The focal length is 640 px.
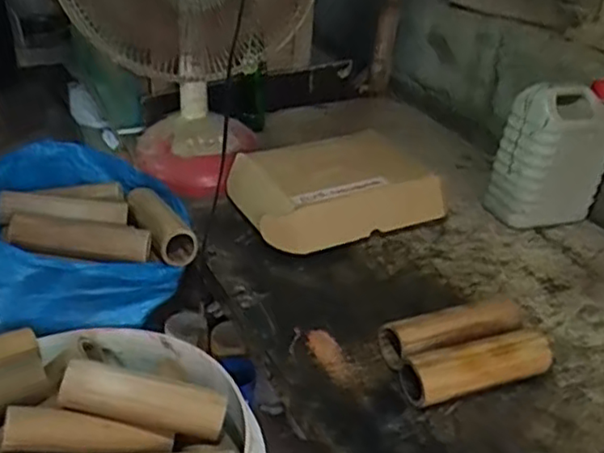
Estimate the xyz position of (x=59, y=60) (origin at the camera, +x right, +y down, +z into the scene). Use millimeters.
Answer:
(-919, -630, 2439)

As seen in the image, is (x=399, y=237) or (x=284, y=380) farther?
(x=399, y=237)

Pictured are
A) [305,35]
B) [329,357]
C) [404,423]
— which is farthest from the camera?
[305,35]

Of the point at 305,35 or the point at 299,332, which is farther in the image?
the point at 305,35

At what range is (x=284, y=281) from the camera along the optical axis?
2.969 feet

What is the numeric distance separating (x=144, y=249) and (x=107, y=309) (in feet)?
0.31

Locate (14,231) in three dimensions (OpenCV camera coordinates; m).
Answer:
(-0.388, 0.007, 0.869)

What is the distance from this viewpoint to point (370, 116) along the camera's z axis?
1.48 meters

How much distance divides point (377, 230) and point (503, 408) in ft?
1.18

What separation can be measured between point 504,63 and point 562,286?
53.9 centimetres

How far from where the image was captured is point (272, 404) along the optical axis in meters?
1.38

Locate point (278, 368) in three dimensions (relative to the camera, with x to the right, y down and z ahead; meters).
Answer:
(-0.028, 0.170, 0.772)

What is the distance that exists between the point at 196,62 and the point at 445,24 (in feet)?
2.06

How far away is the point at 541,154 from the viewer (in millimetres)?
1008

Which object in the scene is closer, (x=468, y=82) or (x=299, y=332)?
(x=299, y=332)

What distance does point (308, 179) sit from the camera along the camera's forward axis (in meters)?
1.02

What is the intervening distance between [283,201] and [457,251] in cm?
28.9

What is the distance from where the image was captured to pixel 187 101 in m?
1.16

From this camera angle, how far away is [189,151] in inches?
44.54

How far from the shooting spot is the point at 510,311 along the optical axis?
81.5 centimetres

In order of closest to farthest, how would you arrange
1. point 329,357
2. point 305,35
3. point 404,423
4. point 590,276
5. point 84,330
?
point 404,423, point 329,357, point 84,330, point 590,276, point 305,35

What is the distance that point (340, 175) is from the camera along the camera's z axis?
1052 millimetres

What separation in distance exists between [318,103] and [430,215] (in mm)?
526
